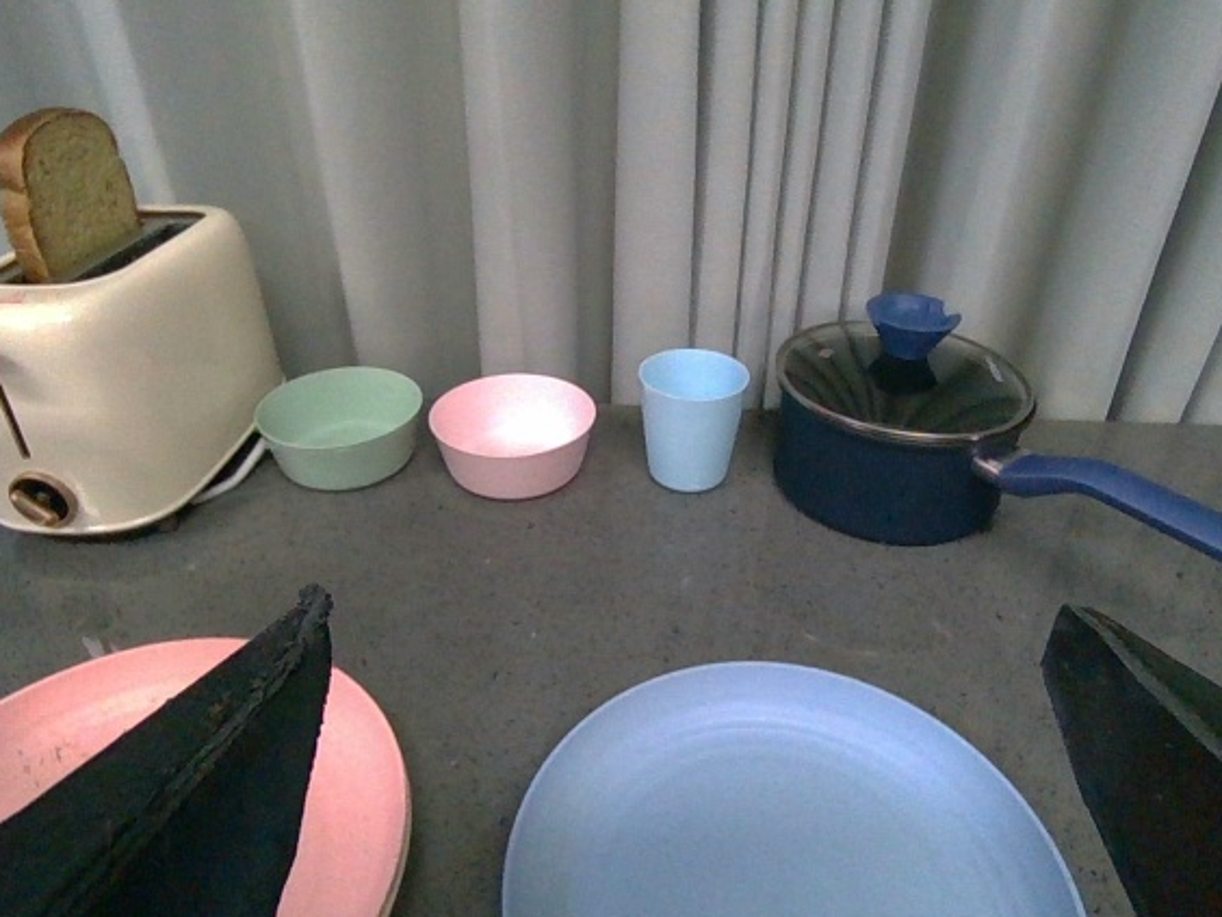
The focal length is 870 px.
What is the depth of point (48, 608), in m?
0.50
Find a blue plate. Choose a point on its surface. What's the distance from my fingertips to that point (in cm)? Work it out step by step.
Where the fingertips would meet: at (679, 629), depth ≈ 10.0 cm
Blue plate: at (785, 818), depth ≈ 37.9 cm
Ahead = object depth − fingertip depth = 37.9 − 10.0 = 27.9 cm
Right of the fingertips ≈ 6.9 cm
Down from the fingertips ≈ 14.7 cm
Distance = √(ahead² + right² + down²) = √(27.9² + 6.9² + 14.7²) = 32.3 cm
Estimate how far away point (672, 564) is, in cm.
53.6
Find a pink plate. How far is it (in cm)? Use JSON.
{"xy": [362, 794], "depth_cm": 36.8}
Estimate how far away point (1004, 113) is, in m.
0.57
